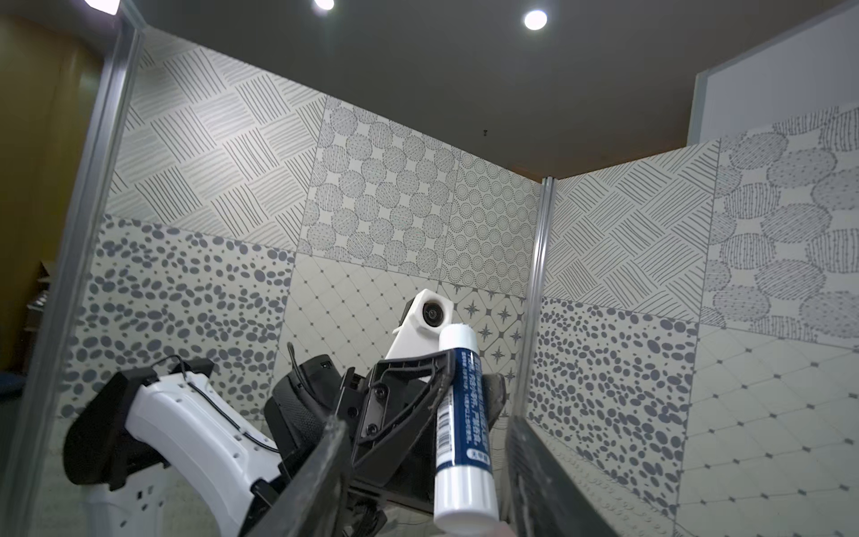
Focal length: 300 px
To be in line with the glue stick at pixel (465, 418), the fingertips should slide 1.7 cm right.
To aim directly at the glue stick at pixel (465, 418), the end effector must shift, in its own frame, down.
